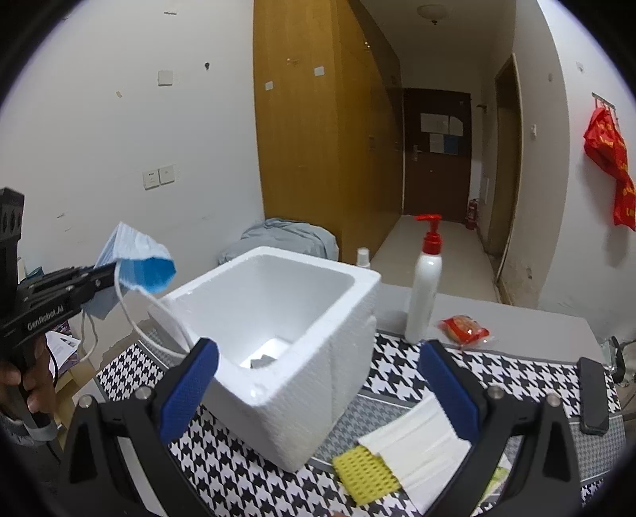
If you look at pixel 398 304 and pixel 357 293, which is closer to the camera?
pixel 357 293

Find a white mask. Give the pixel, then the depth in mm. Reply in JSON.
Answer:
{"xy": [421, 446], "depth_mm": 191}

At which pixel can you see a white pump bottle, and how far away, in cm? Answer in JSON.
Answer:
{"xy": [425, 294], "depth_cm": 31.4}

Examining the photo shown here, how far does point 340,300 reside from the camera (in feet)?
0.67

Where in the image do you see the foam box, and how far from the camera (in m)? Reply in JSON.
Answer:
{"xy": [285, 357], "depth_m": 0.149}

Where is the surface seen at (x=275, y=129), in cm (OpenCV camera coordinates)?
(-27.4, -90.1, 134.9)

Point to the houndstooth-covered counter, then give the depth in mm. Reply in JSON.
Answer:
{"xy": [398, 381], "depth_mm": 299}

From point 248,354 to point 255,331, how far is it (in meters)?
0.04

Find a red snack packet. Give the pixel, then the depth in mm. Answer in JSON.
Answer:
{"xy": [464, 329], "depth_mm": 338}

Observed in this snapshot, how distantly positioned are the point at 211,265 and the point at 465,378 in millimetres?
1447

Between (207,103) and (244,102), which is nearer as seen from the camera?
(207,103)

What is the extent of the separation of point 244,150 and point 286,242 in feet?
2.21

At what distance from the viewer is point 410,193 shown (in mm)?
3476

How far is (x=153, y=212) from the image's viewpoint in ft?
3.07

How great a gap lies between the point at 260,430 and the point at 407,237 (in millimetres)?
2940

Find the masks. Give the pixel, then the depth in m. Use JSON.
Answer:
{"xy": [138, 263], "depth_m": 0.121}

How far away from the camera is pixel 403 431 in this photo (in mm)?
211

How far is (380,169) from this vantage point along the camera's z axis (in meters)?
2.15

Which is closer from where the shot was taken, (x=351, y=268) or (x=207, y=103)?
(x=351, y=268)

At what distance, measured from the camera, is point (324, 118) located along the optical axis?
1.19 m

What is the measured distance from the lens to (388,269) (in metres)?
2.13

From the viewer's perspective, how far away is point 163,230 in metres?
1.01

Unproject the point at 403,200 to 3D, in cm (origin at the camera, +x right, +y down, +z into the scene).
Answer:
(133.7, -110.4, 358.1)
